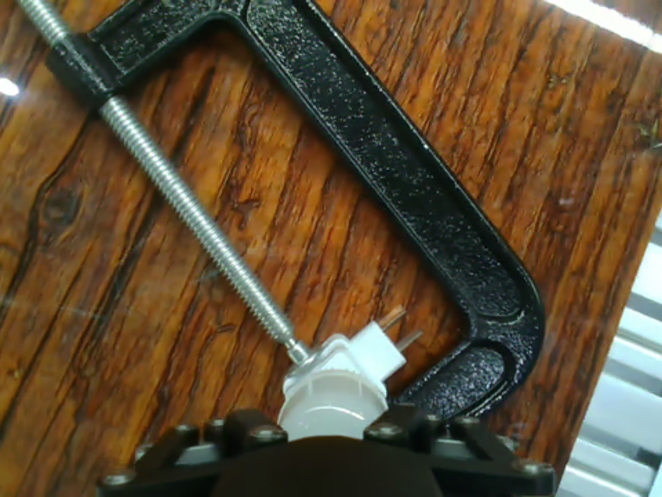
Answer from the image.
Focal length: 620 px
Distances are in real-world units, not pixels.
- how far point 13,229 from point 570,153
- 31.5 cm
- Tell me how far into the scene point 13,229 sits, measured from the camera.
- 35.0 cm
- Please report the distance between the lens and point 559,87.
- 34.9 cm
- What depth does the camera see point 499,162 at?
- 35.0 cm
- Could you estimate how far point 570,153 is from the camera?
- 35.0 cm
- Estimate depth: point 433,372.
- 33.4 cm
